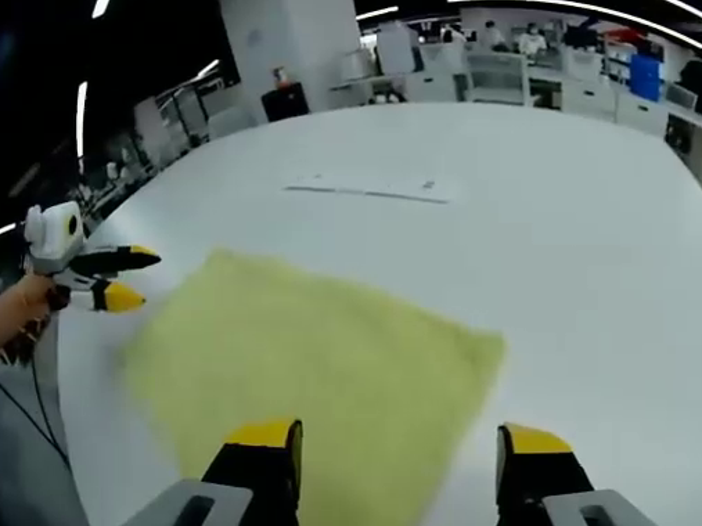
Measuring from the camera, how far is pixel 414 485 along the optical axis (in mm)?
125

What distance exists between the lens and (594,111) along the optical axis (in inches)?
48.58

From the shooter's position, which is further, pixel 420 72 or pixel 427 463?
pixel 420 72

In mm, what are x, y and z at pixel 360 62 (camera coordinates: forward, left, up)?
(2147, -16, 1762)

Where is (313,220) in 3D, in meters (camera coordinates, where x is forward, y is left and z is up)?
(0.375, 0.049, 0.055)

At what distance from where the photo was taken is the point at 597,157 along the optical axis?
35.0 centimetres

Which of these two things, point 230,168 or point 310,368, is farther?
point 230,168

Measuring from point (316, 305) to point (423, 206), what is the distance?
0.570 feet

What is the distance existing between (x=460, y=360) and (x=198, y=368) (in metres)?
0.23

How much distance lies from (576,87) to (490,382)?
213.0cm

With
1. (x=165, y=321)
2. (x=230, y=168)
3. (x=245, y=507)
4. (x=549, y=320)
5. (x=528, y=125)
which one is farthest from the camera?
(x=230, y=168)

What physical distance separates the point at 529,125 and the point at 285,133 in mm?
749

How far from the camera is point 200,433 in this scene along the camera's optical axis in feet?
0.60

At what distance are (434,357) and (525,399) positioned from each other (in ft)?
0.22

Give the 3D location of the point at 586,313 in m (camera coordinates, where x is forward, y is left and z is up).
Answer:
(0.168, -0.177, -0.035)

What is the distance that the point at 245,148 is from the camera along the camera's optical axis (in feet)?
3.11

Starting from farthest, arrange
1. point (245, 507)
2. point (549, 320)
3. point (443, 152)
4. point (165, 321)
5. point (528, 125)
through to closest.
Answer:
point (528, 125)
point (443, 152)
point (165, 321)
point (549, 320)
point (245, 507)

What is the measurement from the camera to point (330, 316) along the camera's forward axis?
0.23 m

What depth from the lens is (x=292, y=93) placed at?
2414 millimetres

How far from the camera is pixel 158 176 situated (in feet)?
4.81

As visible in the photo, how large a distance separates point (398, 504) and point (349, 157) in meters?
0.53

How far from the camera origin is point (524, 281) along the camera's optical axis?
21.0 cm
